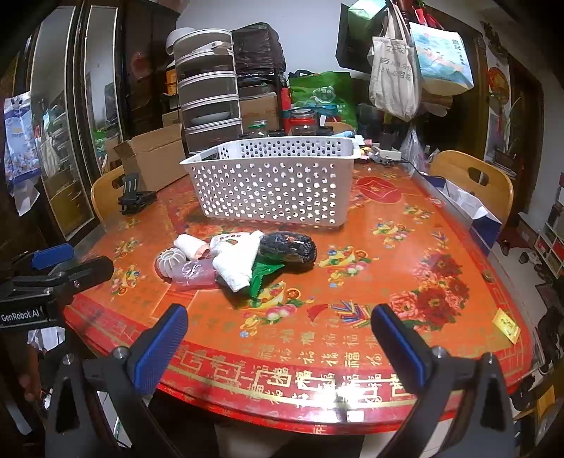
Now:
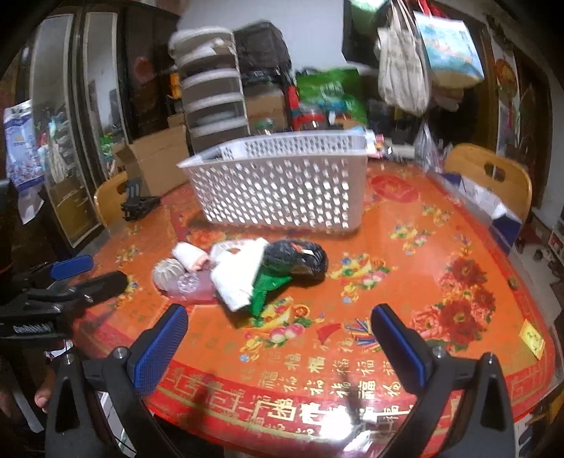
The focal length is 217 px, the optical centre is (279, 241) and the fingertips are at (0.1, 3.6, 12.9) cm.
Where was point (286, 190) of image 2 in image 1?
[279, 189]
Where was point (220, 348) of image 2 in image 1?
[222, 326]
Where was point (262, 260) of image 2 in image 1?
[259, 249]
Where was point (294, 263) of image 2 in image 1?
[287, 252]
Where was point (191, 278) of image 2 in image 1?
[194, 265]
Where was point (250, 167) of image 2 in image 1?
[247, 167]
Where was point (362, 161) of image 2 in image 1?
[349, 165]
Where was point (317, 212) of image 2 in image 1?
[307, 208]
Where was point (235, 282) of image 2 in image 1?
[235, 267]
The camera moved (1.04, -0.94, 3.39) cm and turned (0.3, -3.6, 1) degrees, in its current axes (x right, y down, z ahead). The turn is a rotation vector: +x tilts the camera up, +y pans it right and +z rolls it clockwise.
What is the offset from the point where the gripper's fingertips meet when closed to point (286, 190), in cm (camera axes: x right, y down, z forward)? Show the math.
Same point in image 1: (279, 189)
Lens distortion: small
Without the rotation = (279, 189) rotated by (-0.3, 3.6, -1) degrees = (292, 190)
Parallax in x = 292 - 286 = 6 px, too small to triangulate
Estimated depth ≈ 28.2 cm
Right of the camera = (x - centre x) × depth / focal length = (286 - 279) × 28.2 / 217 = 0.9 cm
Down from the camera = (y - centre y) × depth / focal length = (190 - 241) × 28.2 / 217 = -6.6 cm
Offset = (right, down, depth) - fingertips = (0.9, -6.6, 28.2) - (0.1, 3.6, 12.9) = (0.8, -10.2, 15.3) cm
Between the fingers? no
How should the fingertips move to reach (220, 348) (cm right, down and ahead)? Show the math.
Same point in image 1: (222, 326)
Lens distortion: too large to triangulate
Estimated depth ≈ 18.8 cm
Right of the camera ≈ -5.7 cm
Down from the camera ≈ 10.4 cm
Offset = (right, down, depth) - fingertips = (-5.7, 10.4, 18.8) - (0.1, 3.6, 12.9) = (-5.8, 6.8, 5.9) cm
Between the fingers? no
